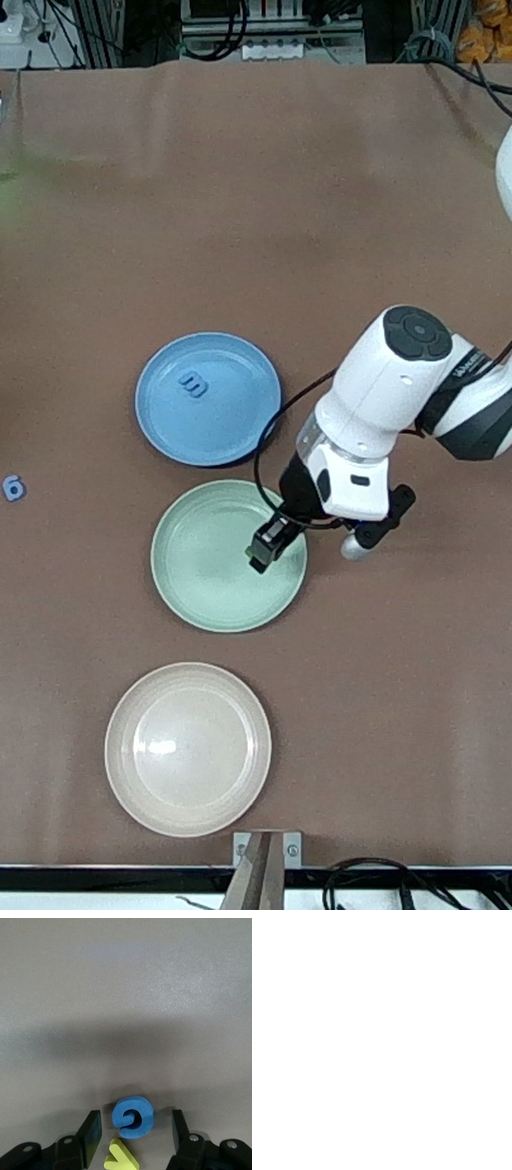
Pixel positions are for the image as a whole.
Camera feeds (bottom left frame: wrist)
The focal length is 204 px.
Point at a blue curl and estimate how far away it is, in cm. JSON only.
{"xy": [132, 1116], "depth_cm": 15.5}
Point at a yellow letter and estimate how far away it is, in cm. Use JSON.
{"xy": [121, 1160], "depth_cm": 16.1}
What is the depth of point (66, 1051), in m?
0.16
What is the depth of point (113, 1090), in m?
0.16
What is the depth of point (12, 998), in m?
0.15
